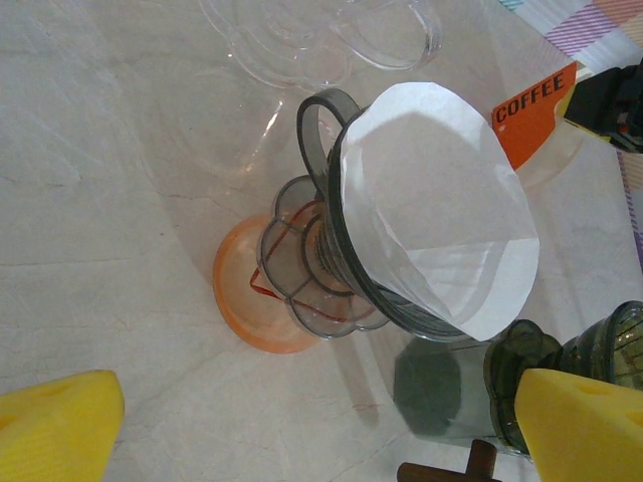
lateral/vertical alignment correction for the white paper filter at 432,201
Move the gripper 5.7 centimeters to the right and 0.5 centimeters up.
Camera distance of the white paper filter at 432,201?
Looks like 19.5 centimeters.
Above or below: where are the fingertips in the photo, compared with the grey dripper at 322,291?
In the photo, the fingertips are below the grey dripper at 322,291.
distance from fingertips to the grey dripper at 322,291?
Close to 12.0 centimeters.
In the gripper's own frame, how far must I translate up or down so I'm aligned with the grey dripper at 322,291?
The up/down move of the end effector in its own frame that lines it up with the grey dripper at 322,291 is 4.5 centimeters down.
